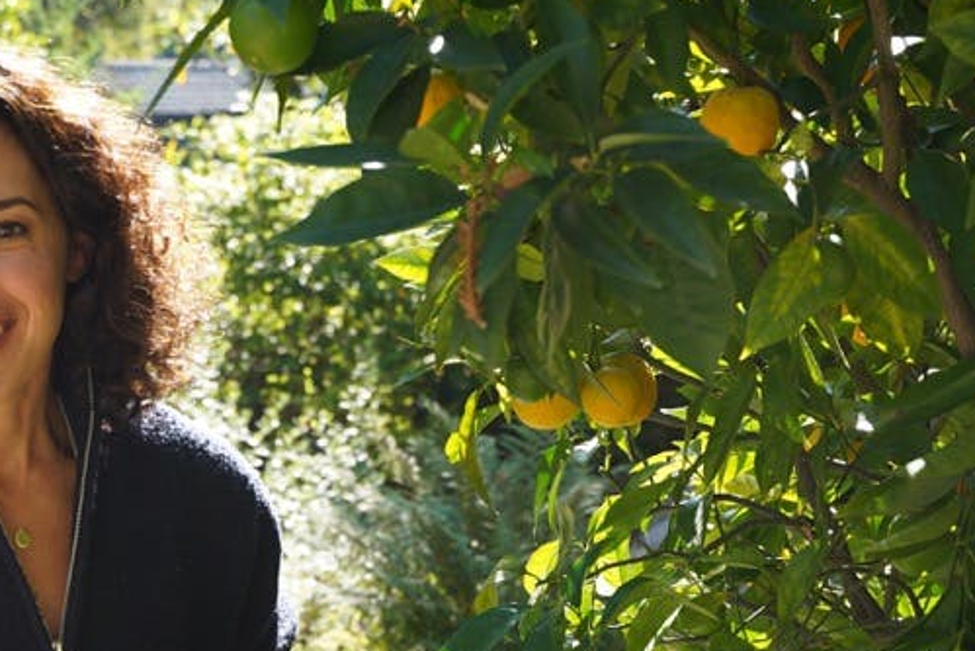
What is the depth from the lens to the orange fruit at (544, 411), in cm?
153.8
